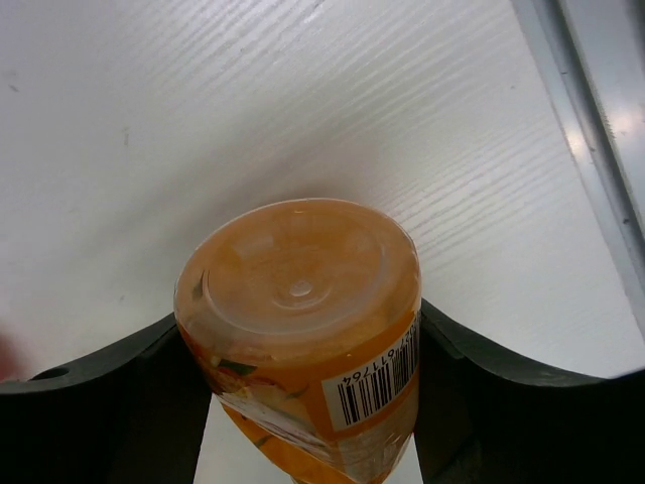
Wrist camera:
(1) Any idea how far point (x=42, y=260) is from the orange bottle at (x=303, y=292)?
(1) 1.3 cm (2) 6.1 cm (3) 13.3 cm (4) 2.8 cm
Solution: (3)
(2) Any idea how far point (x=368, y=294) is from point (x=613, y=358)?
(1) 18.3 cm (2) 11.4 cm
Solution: (1)
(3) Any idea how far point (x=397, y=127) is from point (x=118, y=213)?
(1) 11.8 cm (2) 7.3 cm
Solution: (1)
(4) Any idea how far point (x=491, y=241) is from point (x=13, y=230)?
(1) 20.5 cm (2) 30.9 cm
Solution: (1)
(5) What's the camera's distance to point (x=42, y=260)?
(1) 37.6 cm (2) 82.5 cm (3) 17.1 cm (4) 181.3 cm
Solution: (3)
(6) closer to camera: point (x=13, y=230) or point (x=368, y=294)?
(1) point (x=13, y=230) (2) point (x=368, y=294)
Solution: (2)
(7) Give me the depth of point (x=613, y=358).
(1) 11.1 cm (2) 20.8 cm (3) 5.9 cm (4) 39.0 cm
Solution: (2)
